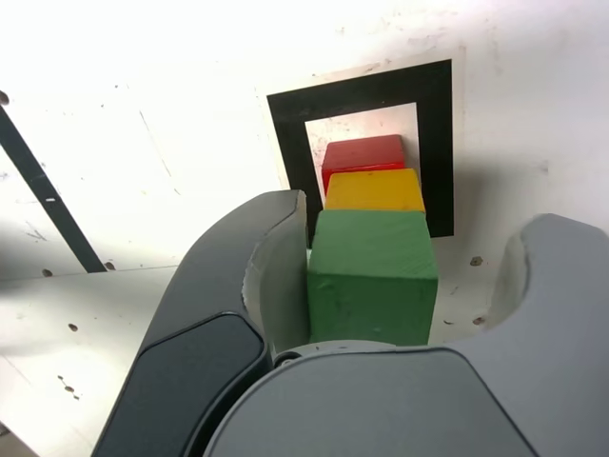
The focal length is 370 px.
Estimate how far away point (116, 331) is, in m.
0.34
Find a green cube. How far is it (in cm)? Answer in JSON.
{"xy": [373, 271], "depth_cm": 11.3}
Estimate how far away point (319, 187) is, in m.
0.23
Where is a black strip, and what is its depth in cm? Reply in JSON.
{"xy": [17, 151], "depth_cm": 25.1}
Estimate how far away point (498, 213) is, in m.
0.23
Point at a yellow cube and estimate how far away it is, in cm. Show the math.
Position in the image: (383, 189)
Edges: (329, 187), (420, 190)
Size in the image = √((420 − 329)² + (190 − 187)²) = 91 px
True size ≈ 3.9 cm
Distance = focal length × true size / size in the image = 370 × 3.9 / 91 = 15.9 cm
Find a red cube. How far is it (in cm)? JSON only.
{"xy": [377, 152], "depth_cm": 18.9}
